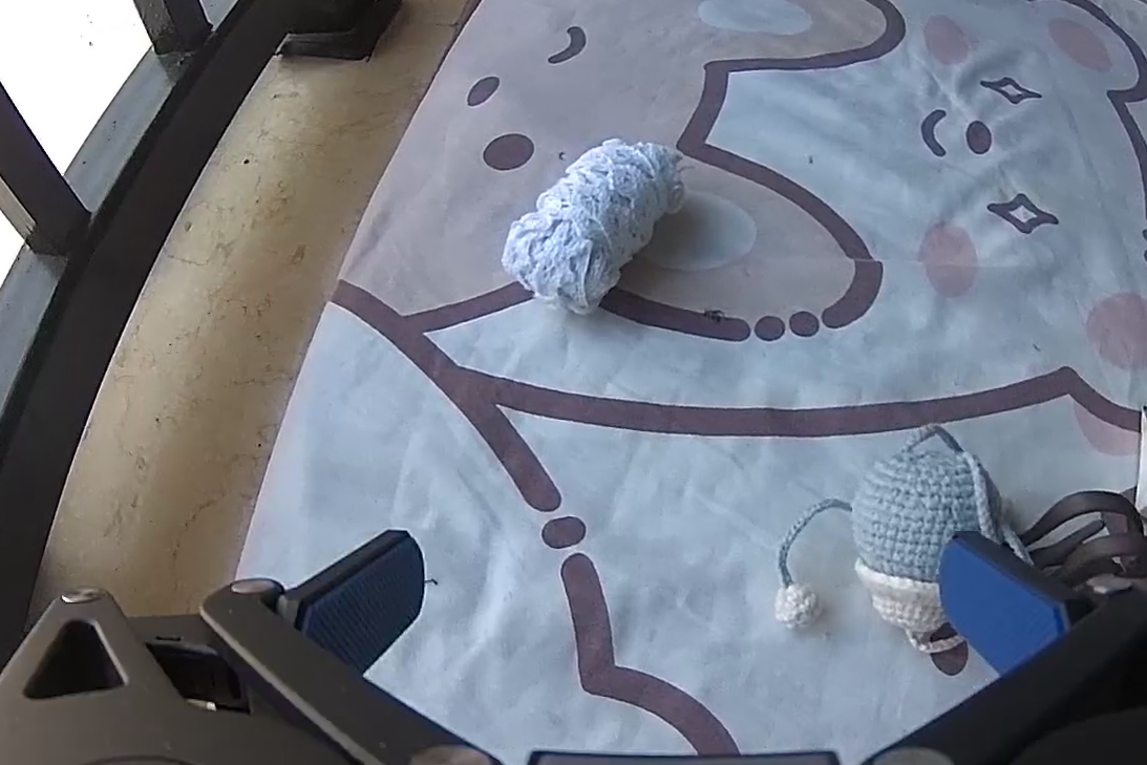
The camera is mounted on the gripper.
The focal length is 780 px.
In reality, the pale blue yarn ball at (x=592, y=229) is 1.7 in wide.
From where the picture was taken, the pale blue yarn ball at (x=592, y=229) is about 11.5 in away.
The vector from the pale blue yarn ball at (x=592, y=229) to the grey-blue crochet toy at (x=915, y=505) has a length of 6.0 in.
